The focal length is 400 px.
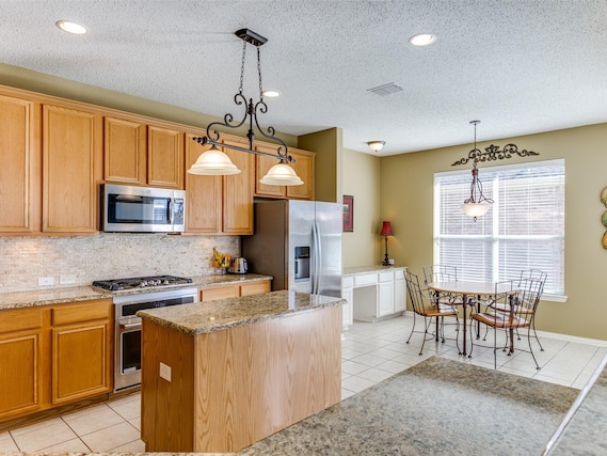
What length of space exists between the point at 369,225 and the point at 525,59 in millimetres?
4127

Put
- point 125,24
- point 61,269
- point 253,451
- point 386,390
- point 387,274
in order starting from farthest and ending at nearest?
point 387,274
point 61,269
point 125,24
point 386,390
point 253,451

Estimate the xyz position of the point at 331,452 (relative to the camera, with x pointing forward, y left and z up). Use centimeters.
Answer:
(94, -7, -53)

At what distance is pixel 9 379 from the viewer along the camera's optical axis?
2.85 m

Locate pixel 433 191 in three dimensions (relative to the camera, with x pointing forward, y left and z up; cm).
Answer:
(639, -211, 59)

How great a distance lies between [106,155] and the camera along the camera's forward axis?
3.57 m

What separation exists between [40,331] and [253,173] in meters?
2.63

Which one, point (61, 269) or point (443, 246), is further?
point (443, 246)

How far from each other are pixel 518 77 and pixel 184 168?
3230 millimetres

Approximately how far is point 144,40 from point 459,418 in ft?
9.72

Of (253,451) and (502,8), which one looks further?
(502,8)

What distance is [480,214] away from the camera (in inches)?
195

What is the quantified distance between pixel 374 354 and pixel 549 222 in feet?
9.61

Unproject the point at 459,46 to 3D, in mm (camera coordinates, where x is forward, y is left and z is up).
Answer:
(2807, -1108, 1289)

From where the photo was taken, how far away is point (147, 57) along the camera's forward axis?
311cm

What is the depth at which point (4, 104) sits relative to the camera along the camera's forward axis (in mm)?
3035

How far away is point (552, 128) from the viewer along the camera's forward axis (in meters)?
5.02

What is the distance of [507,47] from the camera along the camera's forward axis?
2.81 meters

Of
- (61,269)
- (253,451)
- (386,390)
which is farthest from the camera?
(61,269)

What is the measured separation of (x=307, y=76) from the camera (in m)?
3.43

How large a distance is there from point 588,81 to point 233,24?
3061 millimetres

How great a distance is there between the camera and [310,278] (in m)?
4.77

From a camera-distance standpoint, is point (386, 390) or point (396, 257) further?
point (396, 257)
